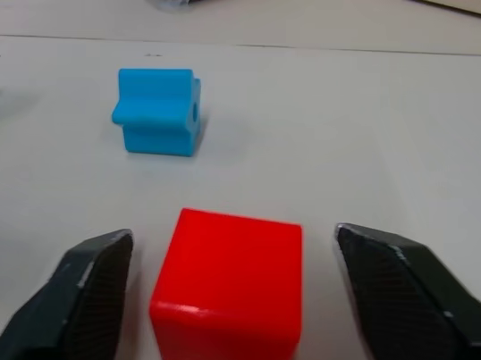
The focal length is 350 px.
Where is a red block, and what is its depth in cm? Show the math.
Pixel: (224, 310)
Edges: (155, 285), (300, 307)
Size in the image = √((300 − 155)² + (307 − 285)²) = 147 px
Physical size ≈ 2.9 cm
Depth = focal length × physical size / size in the image = 350 × 2.9 / 147 = 6.9 cm
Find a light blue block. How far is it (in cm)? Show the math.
Pixel: (157, 111)
Edges: (156, 69), (156, 153)
Size in the image = 153 − 69 = 84 px
Physical size ≈ 3.2 cm
Depth = focal length × physical size / size in the image = 350 × 3.2 / 84 = 13.3 cm
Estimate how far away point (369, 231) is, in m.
0.092
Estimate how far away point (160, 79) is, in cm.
12.9
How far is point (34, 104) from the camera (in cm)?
17.7
